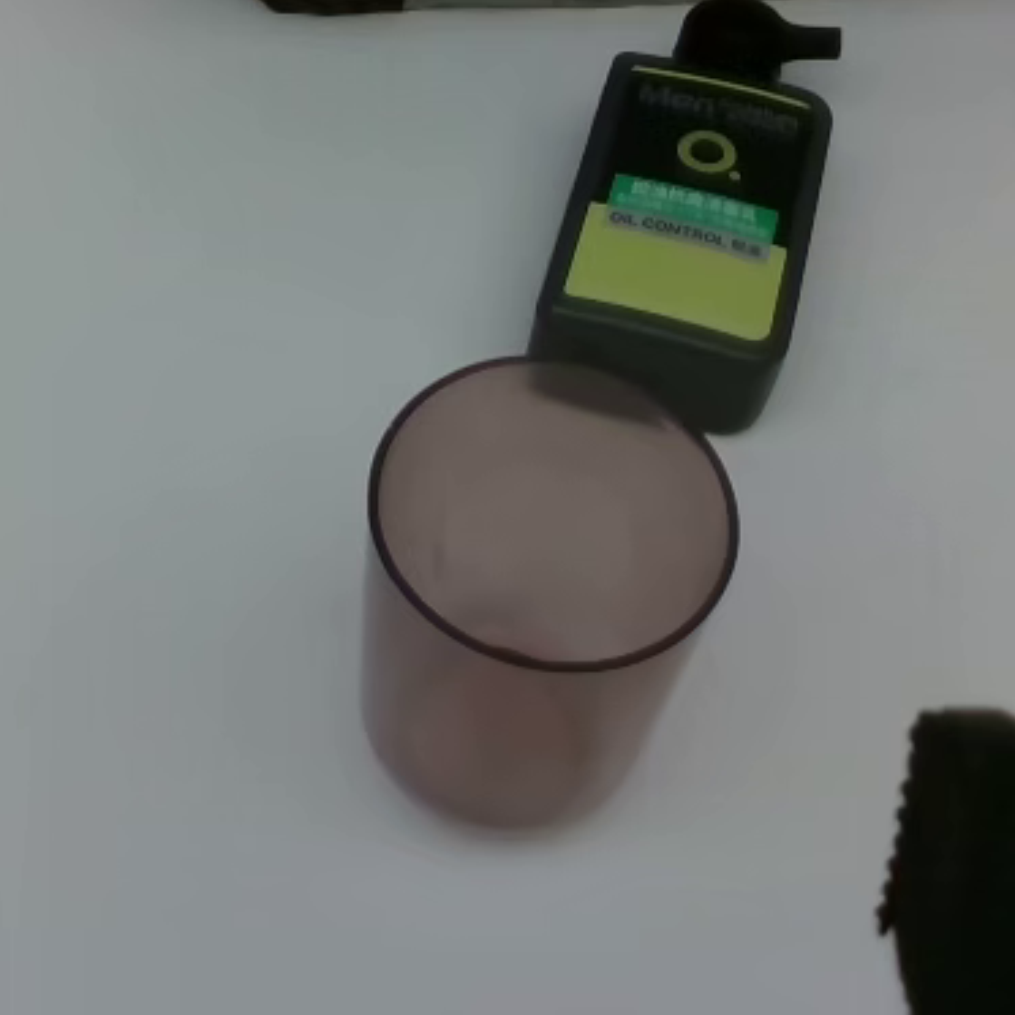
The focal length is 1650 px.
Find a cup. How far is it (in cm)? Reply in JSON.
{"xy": [553, 518], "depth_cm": 36.0}
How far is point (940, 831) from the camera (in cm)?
11.5
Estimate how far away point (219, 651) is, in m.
0.40
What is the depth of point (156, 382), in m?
0.45
